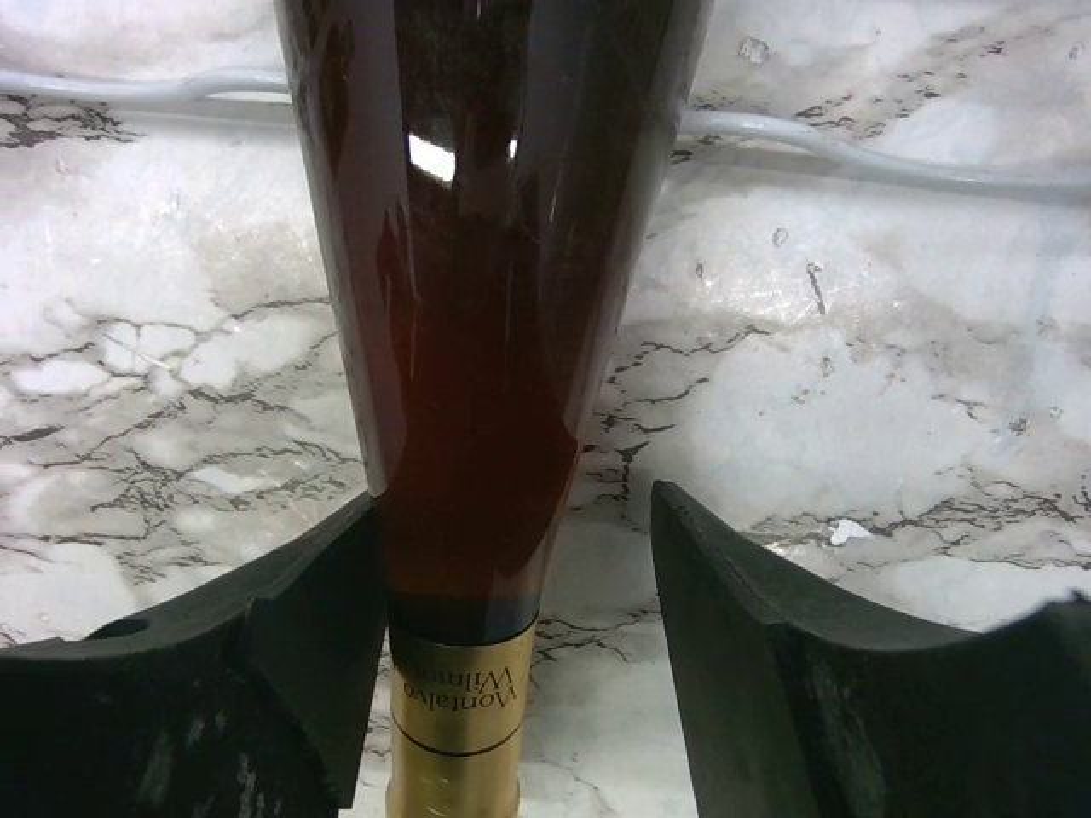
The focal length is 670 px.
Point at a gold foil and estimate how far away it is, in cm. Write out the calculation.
Pixel: (456, 697)
Opposite edges: (394, 721), (520, 723)
Size in the image = √((520 − 394)² + (723 − 721)²) = 126 px
Physical size ≈ 2.5 cm
Depth = focal length × physical size / size in the image = 670 × 2.5 / 126 = 13.3 cm
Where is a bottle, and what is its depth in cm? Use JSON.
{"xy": [490, 137], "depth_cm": 8.5}
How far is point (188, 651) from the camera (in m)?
0.065
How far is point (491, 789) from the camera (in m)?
0.134
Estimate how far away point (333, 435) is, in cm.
16.1
